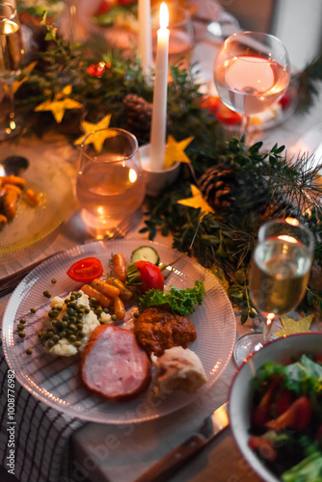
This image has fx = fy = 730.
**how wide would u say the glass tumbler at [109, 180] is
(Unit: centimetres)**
8.5 centimeters

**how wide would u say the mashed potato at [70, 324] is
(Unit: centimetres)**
7.1 centimeters

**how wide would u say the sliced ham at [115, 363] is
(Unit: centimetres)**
8.2 centimeters

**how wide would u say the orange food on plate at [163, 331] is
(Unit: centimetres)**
6.7 centimeters

